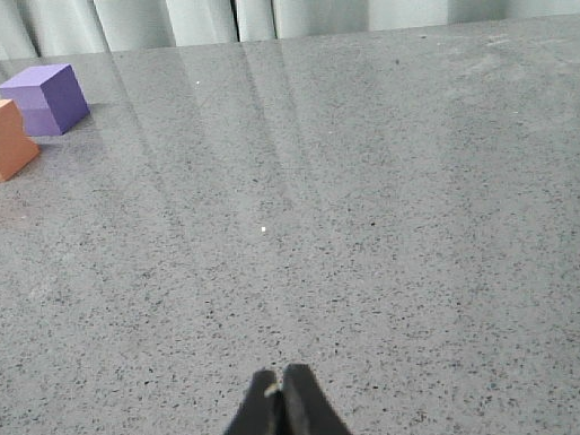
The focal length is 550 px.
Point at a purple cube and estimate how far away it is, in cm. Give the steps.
Location: (46, 93)
Endpoints: (28, 68), (68, 129)
Size in the image = √((68 - 28)² + (129 - 68)²) = 73 px
Physical size ≈ 8.4 cm
Distance = focal length · physical size / size in the image = 550 · 8.4 / 73 = 63.3 cm
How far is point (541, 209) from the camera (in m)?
0.382
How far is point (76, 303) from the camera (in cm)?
39.5
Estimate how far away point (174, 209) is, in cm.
46.8
